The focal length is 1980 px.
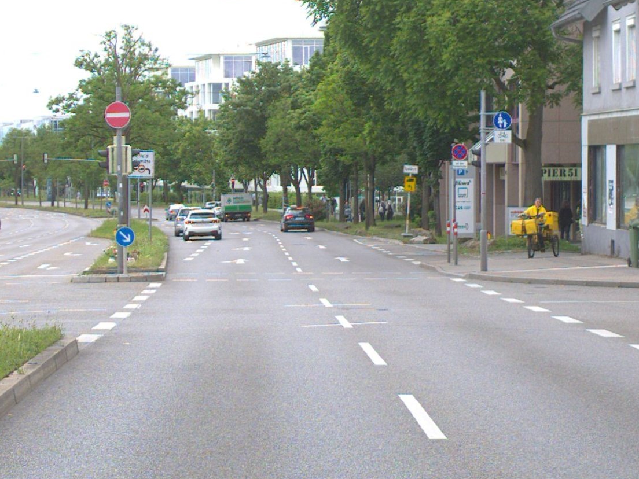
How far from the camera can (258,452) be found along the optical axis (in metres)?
12.4

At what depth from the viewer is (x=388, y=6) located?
61.4m

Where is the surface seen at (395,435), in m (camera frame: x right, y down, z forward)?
(0.51, 1.31, 13.35)

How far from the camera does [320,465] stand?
1203cm

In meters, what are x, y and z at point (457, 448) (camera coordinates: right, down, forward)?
(0.88, 1.33, 12.65)

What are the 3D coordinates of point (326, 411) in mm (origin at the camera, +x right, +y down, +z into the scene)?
(52, 1272, 14825)

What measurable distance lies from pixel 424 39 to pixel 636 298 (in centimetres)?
2751

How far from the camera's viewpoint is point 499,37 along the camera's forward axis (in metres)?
58.4

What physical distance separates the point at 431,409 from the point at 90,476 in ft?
14.2

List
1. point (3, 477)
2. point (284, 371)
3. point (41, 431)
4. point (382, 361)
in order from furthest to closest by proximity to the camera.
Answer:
point (382, 361), point (284, 371), point (41, 431), point (3, 477)

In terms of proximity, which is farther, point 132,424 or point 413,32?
point 413,32

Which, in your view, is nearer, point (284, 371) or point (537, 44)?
point (284, 371)

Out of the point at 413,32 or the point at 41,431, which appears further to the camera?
the point at 413,32

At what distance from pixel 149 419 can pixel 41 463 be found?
2.53m

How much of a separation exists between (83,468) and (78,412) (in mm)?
2929

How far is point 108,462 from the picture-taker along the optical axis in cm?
1175

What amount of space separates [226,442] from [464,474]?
78.4 inches

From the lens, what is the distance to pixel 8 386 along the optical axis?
14.8 metres

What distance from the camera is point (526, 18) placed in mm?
57860

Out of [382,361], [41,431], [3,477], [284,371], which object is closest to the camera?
[3,477]

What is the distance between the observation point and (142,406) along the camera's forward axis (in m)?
14.8

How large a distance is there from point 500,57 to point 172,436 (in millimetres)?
46397

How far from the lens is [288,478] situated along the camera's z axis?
11149 millimetres
